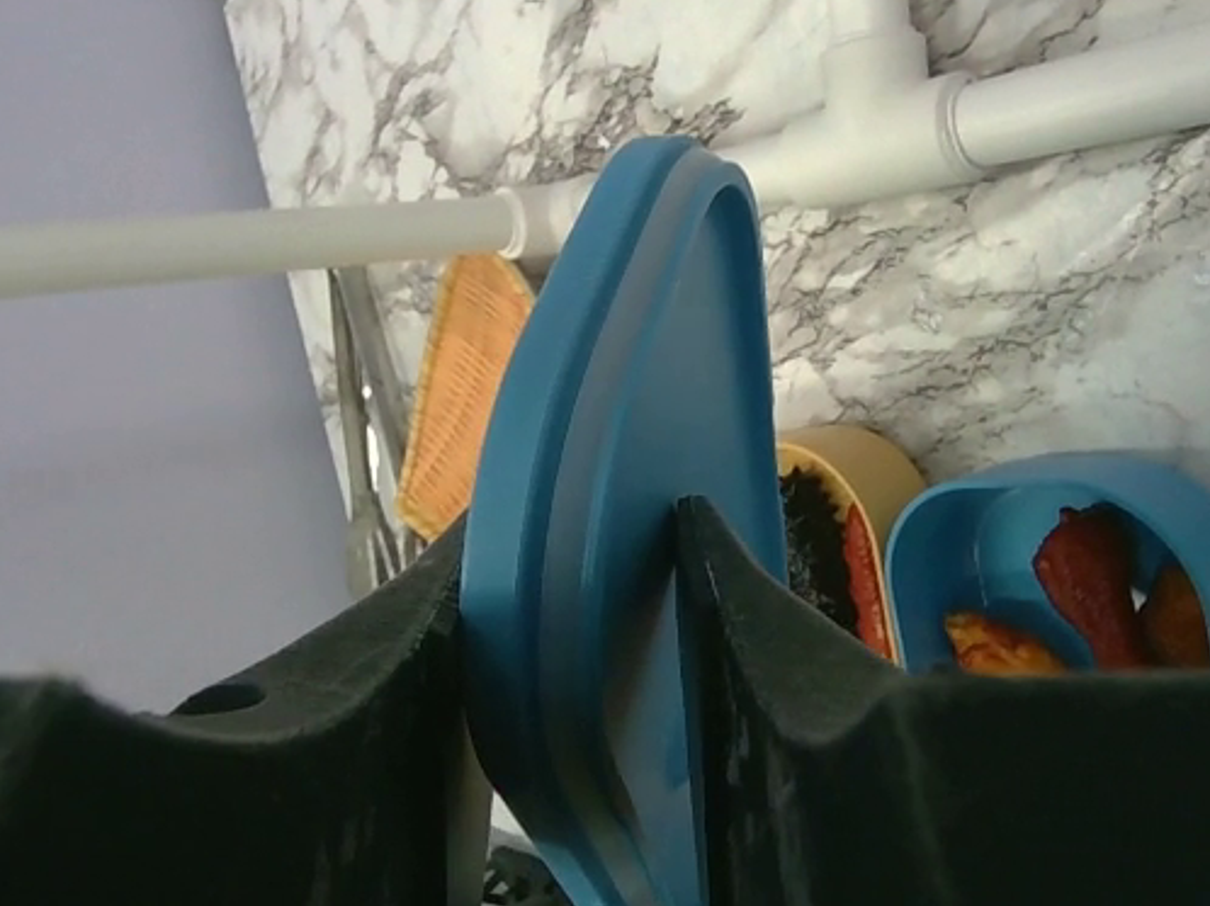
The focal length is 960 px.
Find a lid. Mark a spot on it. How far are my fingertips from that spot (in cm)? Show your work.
Where the fingertips would meet: pixel (601, 518), depth ≈ 14.9 cm
Lid: pixel (620, 411), depth ≈ 10.9 cm
Ahead = object depth - fingertip depth = 10.9 - 14.9 = -4.0 cm
Right of the fingertips ≈ 0.4 cm
Down from the fingertips ≈ -1.7 cm
Distance = √(ahead² + right² + down²) = √((-4.0)² + 0.4² + (-1.7)²) = 4.4 cm
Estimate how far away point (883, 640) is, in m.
0.34
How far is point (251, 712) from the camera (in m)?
0.07
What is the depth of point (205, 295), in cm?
82.8
